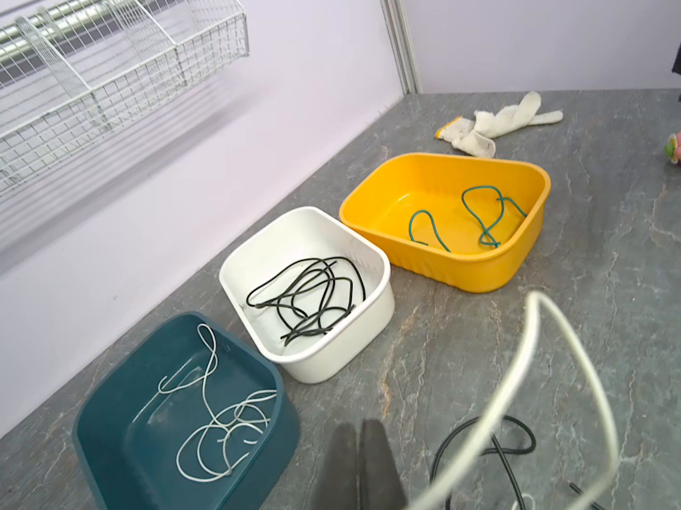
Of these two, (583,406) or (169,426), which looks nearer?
(583,406)

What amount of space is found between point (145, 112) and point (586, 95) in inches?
27.05

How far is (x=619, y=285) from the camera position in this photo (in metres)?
0.343

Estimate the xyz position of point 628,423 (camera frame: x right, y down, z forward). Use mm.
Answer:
(216, 117, 268)

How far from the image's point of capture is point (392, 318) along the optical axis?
419mm

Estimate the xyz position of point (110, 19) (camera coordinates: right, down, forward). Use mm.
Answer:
(-329, -316, 512)

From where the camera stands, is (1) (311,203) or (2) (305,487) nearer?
(2) (305,487)

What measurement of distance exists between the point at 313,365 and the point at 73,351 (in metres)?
0.473

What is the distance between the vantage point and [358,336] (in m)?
0.377

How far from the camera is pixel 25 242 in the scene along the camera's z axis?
53.1cm

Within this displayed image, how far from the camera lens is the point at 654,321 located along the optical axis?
309mm

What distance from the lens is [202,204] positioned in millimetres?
675

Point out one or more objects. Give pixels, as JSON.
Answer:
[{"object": "white cable", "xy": [533, 324]}]

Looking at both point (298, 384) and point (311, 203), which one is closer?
point (298, 384)

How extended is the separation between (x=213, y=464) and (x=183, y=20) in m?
0.596

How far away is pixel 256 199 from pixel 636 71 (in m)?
0.704

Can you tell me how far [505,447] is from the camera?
0.289 meters

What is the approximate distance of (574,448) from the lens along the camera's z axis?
0.271m
